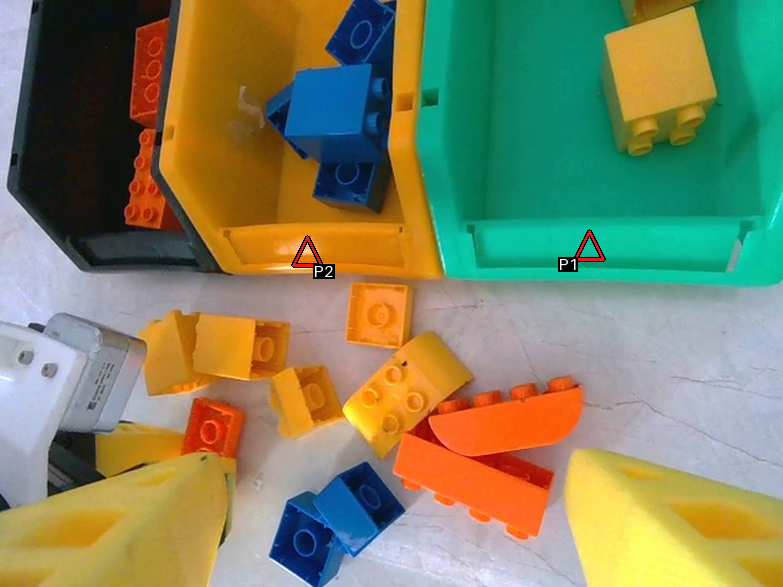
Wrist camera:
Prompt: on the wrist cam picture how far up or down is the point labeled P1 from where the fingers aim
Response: up 0.4 in

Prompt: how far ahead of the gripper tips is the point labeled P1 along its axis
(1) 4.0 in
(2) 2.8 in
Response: 1

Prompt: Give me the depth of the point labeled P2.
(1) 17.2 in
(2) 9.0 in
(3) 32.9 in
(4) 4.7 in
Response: 2

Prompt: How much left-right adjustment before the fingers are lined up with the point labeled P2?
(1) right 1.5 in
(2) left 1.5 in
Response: 2

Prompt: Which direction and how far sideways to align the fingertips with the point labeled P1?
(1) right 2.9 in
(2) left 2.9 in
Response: 1

